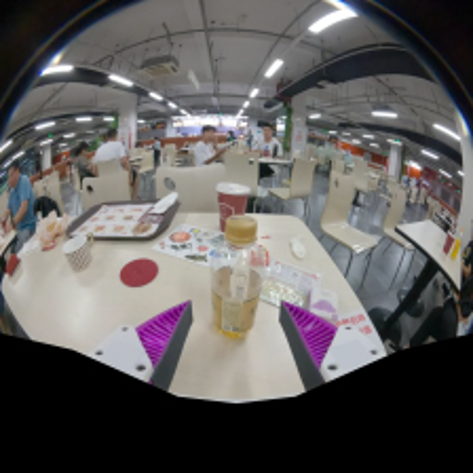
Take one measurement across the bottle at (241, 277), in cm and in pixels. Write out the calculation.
Physical size ≈ 5.1 cm
Endpoints: (212, 277), (262, 277)
Size in the image = 262 − 212 = 50 px
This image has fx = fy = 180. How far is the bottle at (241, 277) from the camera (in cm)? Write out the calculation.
Depth = focal length × physical size ÷ size in the image = 180 × 5.1 ÷ 50 = 18.4 cm
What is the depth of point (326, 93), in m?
4.036
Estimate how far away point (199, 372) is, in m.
0.188
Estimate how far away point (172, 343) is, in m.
0.087
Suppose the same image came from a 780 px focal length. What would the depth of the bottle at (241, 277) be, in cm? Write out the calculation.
Depth = focal length × physical size ÷ size in the image = 780 × 5.1 ÷ 50 = 79.6 cm
